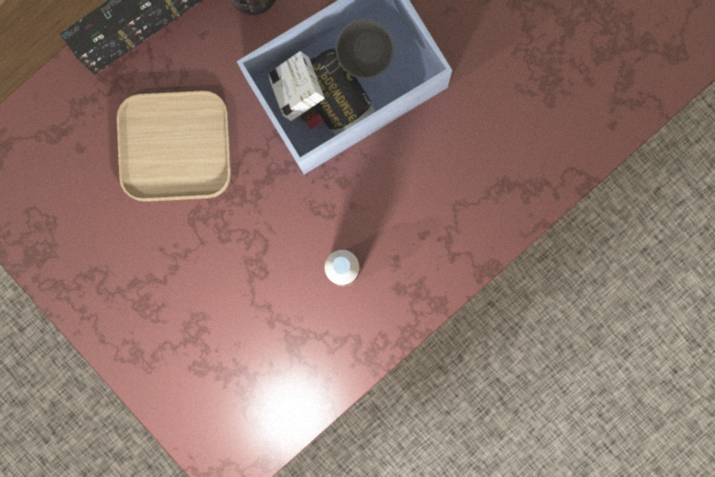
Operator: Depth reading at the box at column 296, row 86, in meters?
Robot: 3.19 m
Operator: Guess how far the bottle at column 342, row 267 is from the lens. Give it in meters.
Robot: 3.18 m
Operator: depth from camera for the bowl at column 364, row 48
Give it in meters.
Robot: 3.25 m
